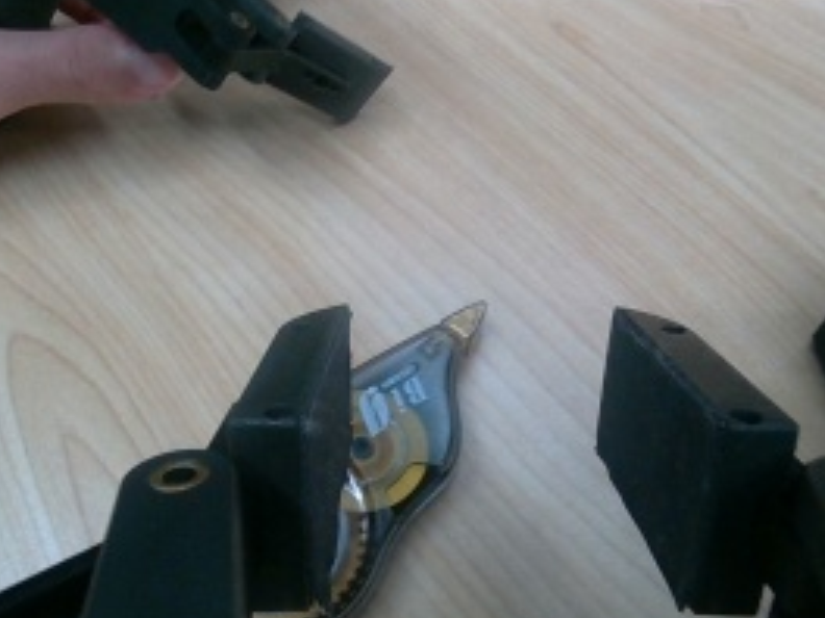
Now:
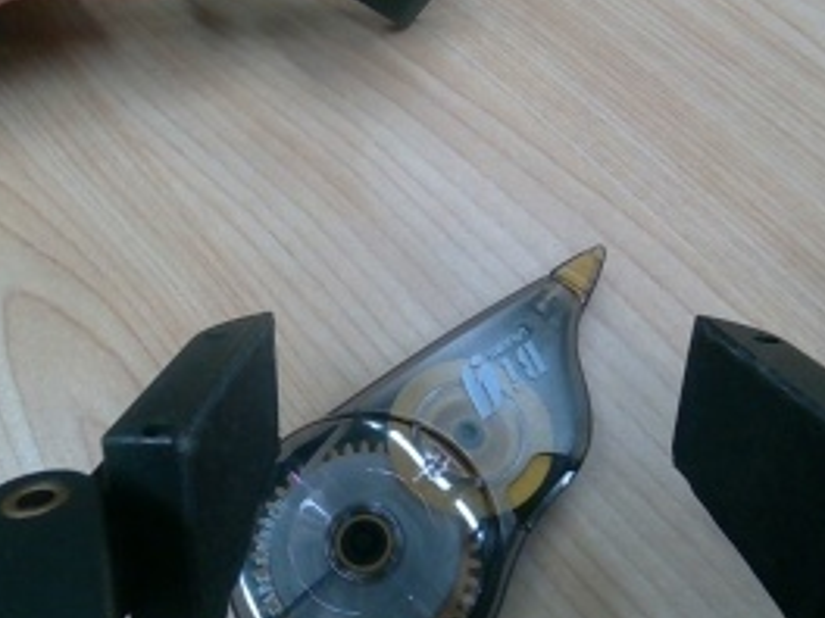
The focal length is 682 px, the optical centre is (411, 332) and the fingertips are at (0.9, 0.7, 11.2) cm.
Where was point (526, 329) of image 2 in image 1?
[414, 366]
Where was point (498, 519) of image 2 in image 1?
[376, 514]
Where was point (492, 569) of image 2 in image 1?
[371, 553]
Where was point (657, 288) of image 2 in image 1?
[534, 336]
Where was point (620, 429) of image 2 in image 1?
[492, 448]
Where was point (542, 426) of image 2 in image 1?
[419, 442]
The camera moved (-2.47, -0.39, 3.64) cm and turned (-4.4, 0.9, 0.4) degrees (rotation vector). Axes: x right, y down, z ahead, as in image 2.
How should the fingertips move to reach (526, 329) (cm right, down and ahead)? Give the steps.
Same point in image 1: (414, 366)
Lens distortion: small
Corrected for the turn = (414, 366) rotated by (4.4, -0.9, -0.4) degrees = (403, 314)
Shift in x = 403 − 526 = -123 px
Pixels from centre = 403 − 411 = -8 px
Depth = (focal length × move right − pixels from centre × move ahead) ÷ shift = (682 × (-2.47) − (-8) × 3.64) ÷ (-123) = (-1684.54 − (-29.12)) ÷ (-123) = -1655.42 ÷ (-123) = 13.5 cm
Right of the camera = (x − centre x) × depth ÷ focal length = (526 − 411) × 13.5 ÷ 682 = 2.3 cm
Down from the camera = (y − centre y) × depth ÷ focal length = (329 − 332) × 13.5 ÷ 682 = -0.1 cm
From the fingertips = (right, down, depth) − fingertips = (2.3, -0.1, 13.5) − (0.9, 0.7, 11.2) = (1.4, -0.8, 2.3) cm
If I closed now, would that point be between the fingertips? no
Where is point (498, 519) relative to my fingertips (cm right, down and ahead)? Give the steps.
Same point in image 1: (376, 514)
Lens distortion: small
Corrected for the turn = (376, 514) rotated by (4.4, -0.9, -0.4) degrees = (367, 459)
Shift in x = 367 − 498 = -131 px
Pixels from centre = 367 − 411 = -44 px
Depth = (focal length × move right − pixels from centre × move ahead) ÷ shift = (682 × (-2.47) − (-44) × 3.64) ÷ (-131) = (-1684.54 − (-160.16)) ÷ (-131) = -1524.38 ÷ (-131) = 11.6 cm
Right of the camera = (x − centre x) × depth ÷ focal length = (498 − 411) × 11.6 ÷ 682 = 1.5 cm
Down from the camera = (y − centre y) × depth ÷ focal length = (519 − 332) × 11.6 ÷ 682 = 3.2 cm
From the fingertips = (right, down, depth) − fingertips = (1.5, 3.2, 11.6) − (0.9, 0.7, 11.2) = (0.6, 2.5, 0.4) cm
If I closed now, would that point be between the fingertips? no
